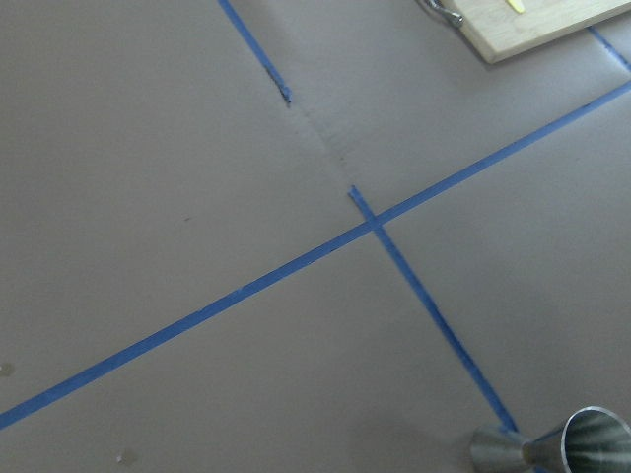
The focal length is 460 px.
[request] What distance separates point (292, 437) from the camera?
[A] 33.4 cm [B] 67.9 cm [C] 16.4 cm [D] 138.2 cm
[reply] [A] 33.4 cm
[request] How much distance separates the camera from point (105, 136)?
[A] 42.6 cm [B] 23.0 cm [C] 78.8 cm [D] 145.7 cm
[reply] [A] 42.6 cm
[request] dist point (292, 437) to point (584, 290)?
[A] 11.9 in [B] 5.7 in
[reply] [A] 11.9 in
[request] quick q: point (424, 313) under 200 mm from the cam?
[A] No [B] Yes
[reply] [A] No
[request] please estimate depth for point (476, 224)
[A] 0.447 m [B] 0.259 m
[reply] [A] 0.447 m
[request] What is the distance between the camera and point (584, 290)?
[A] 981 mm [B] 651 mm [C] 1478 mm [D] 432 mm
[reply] [D] 432 mm
